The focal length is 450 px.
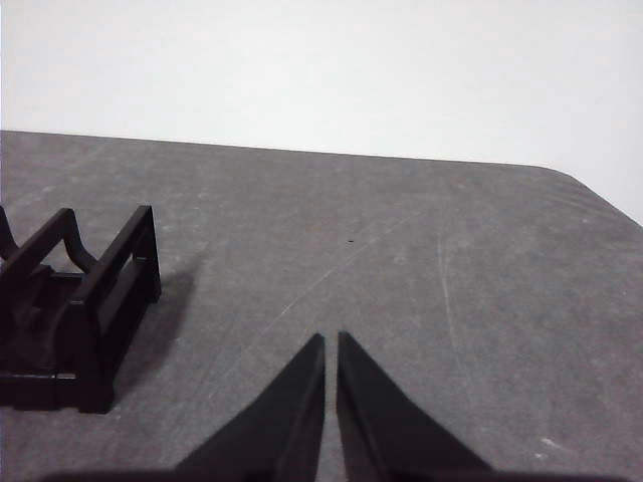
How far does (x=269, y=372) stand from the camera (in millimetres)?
303

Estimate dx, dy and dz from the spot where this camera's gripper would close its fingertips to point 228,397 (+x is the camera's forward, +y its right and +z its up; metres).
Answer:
(0.159, -0.064, -0.068)

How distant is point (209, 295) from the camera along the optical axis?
37.2 cm

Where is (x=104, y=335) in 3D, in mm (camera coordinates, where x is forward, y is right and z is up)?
(265, -131, -56)

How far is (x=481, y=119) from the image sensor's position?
2.366 ft

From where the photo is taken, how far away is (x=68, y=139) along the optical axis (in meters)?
0.682

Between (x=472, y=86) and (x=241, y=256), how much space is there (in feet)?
1.560

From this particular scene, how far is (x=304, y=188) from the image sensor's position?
0.593 meters

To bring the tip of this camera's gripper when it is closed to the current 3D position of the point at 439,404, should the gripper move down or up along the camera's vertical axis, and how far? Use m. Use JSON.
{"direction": "down", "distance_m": 0.076}

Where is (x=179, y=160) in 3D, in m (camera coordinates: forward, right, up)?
(0.644, -0.213, 0.113)

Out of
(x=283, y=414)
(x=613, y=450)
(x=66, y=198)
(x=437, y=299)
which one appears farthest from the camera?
(x=66, y=198)

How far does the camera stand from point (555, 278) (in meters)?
0.445

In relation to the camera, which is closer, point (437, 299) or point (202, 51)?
point (437, 299)

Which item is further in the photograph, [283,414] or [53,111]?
[53,111]

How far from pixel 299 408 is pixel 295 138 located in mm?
672

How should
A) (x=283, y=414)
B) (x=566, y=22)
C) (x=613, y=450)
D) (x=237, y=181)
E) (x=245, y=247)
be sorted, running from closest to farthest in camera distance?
(x=283, y=414), (x=613, y=450), (x=245, y=247), (x=237, y=181), (x=566, y=22)

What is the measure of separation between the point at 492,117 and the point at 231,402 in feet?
2.026

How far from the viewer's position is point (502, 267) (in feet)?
1.498

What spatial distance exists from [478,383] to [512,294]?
13.1cm

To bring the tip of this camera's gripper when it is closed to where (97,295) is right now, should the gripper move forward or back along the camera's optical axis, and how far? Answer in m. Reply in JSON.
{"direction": "forward", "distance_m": 0.122}

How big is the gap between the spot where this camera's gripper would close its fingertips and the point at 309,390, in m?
0.033

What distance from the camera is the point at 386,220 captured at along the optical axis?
530 mm

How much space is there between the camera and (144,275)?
335 mm

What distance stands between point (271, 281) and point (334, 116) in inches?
15.54

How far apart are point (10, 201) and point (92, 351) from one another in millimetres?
344

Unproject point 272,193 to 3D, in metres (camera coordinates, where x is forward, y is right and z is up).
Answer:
(0.570, -0.072, 0.058)

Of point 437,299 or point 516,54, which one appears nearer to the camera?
point 437,299
